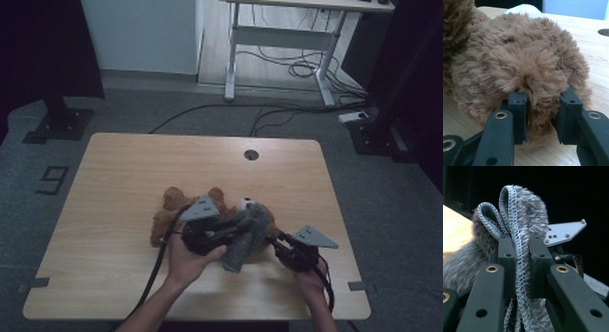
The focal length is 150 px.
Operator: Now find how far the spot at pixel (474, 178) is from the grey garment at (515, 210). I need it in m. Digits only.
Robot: 1.387
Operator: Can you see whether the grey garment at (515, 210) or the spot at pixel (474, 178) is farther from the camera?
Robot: spot at pixel (474, 178)
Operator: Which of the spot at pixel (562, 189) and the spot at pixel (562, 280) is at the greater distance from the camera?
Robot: spot at pixel (562, 189)
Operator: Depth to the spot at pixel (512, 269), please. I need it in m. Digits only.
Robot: 0.085
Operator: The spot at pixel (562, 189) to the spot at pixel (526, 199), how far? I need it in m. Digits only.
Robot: 0.928
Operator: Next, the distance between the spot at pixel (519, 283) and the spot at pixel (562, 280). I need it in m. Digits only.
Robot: 0.030
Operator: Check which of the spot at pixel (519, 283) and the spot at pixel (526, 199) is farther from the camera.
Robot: spot at pixel (526, 199)
